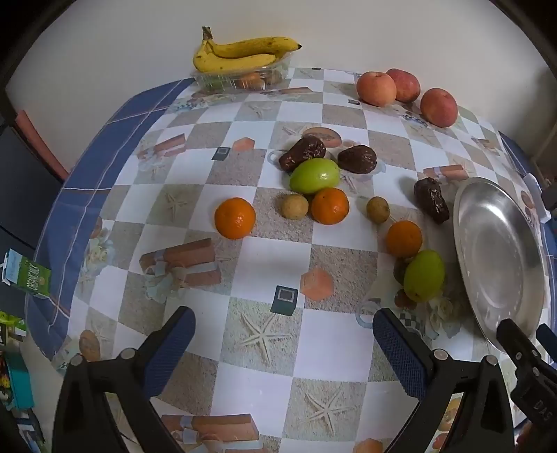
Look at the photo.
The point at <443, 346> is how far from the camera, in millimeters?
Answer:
152 millimeters
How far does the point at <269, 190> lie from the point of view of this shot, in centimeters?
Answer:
23.1 centimeters
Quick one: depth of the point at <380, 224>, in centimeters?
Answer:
20.7 centimeters
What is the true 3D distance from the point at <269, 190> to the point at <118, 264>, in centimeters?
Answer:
20.5 centimeters
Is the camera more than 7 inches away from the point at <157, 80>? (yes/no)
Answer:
yes
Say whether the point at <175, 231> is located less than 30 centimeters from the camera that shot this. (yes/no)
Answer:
yes
